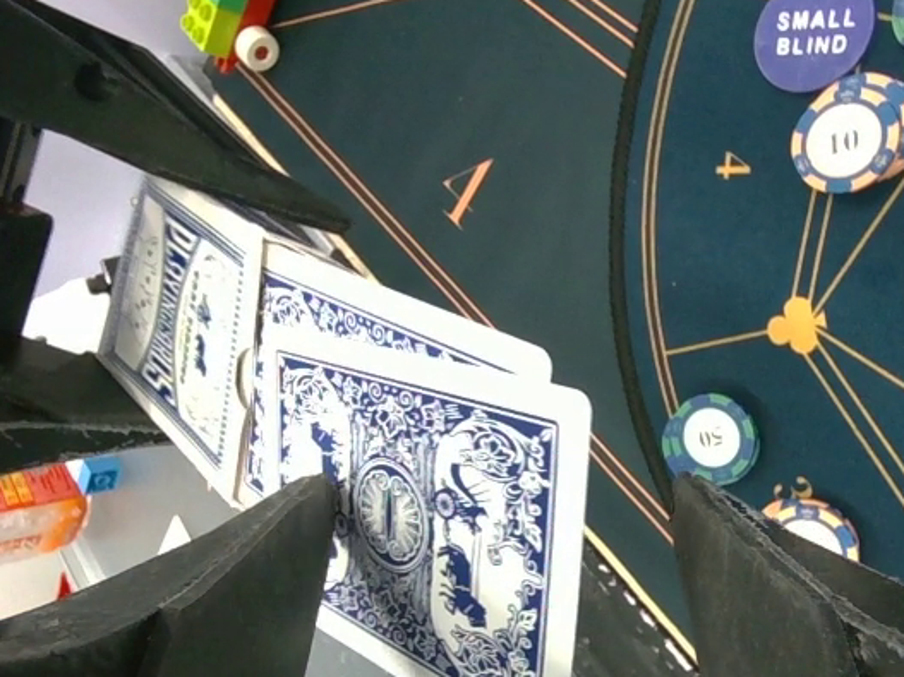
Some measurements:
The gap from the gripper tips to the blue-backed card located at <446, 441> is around 31 millimetres.
